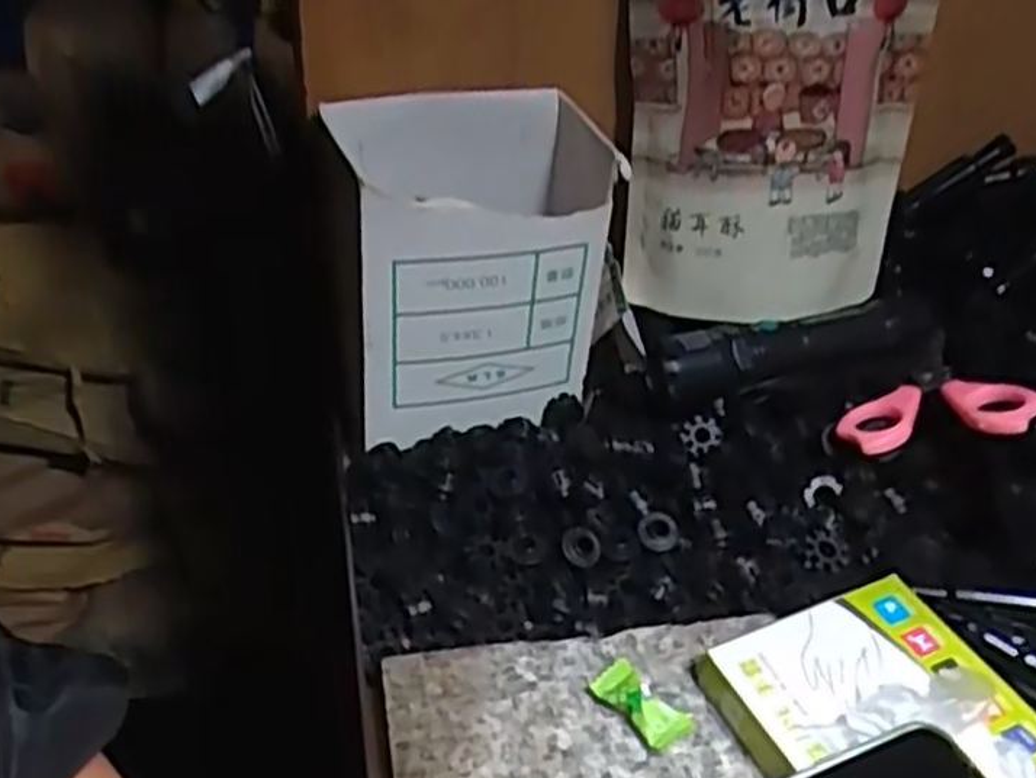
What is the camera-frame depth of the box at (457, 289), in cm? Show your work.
Opposite edges: (468, 90), (468, 429)
Physical size across the line of sight ≈ 16.4 cm
Size in pixels = 429 - 90 = 339 px
Focal length ≈ 1010 px
Depth = focal length * physical size / size in pixels = 1010 * 16.4 / 339 = 48.9 cm
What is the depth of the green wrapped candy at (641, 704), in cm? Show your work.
Opposite edges: (603, 670), (679, 740)
Physical size across the line of sight ≈ 3.8 cm
Size in pixels = sqrt((679 - 603)^2 + (740 - 670)^2) = 103 px
Depth = focal length * physical size / size in pixels = 1010 * 3.8 / 103 = 37.3 cm
